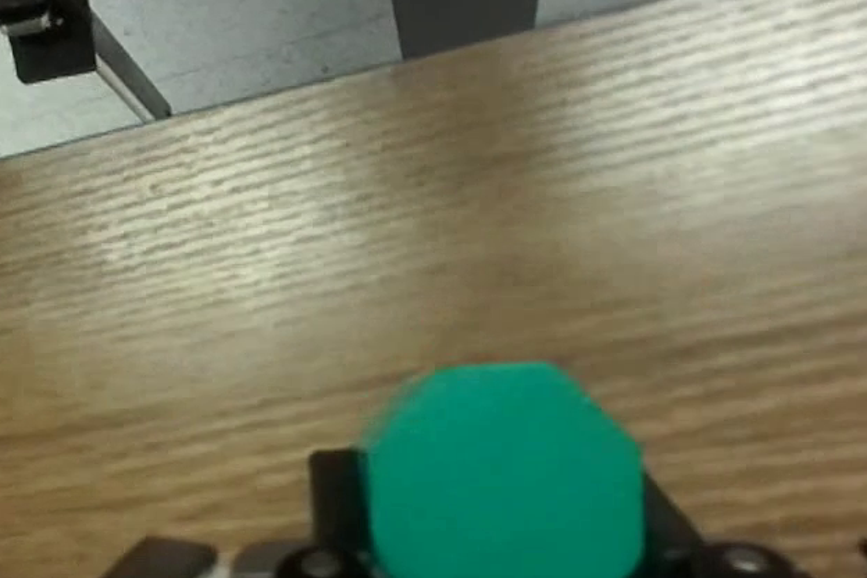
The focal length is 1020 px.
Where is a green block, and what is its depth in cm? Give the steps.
Location: (505, 502)
Endpoints: (367, 508), (643, 500)
Span in the image = sqrt((643 - 367)^2 + (508 - 500)^2) = 276 px
Real span ≈ 3.7 cm
Distance = focal length * real span / span in the image = 1020 * 3.7 / 276 = 13.7 cm
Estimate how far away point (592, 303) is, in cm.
22.0
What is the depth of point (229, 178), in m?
0.233
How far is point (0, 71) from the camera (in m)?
1.013
